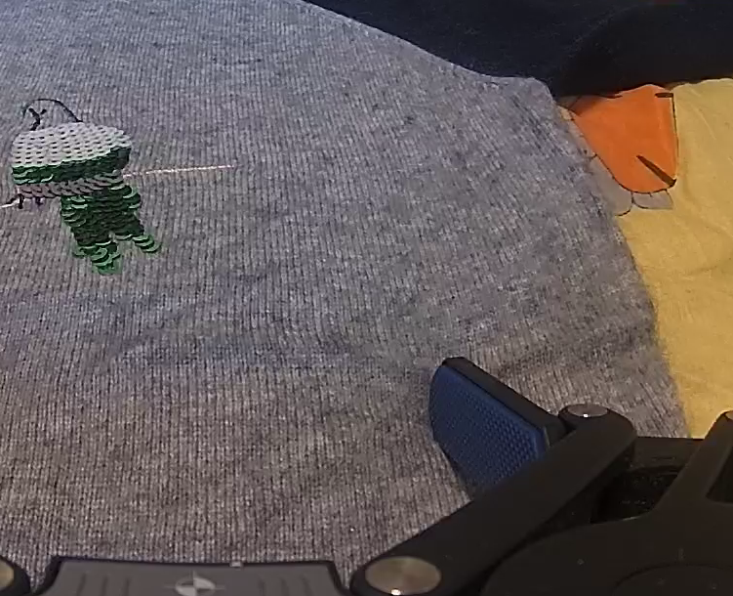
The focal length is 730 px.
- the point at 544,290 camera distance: 176 mm
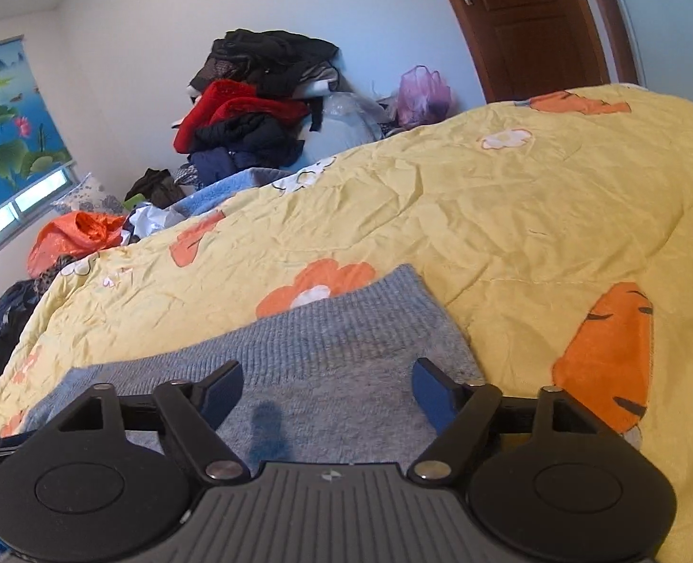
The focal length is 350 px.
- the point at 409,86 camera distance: 1614 mm
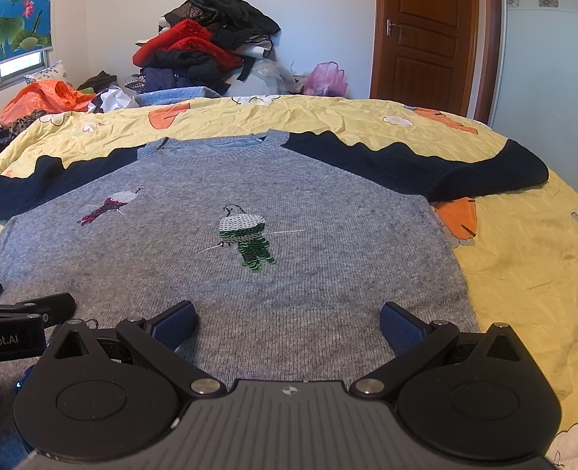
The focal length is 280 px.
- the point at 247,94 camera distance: 1541 mm
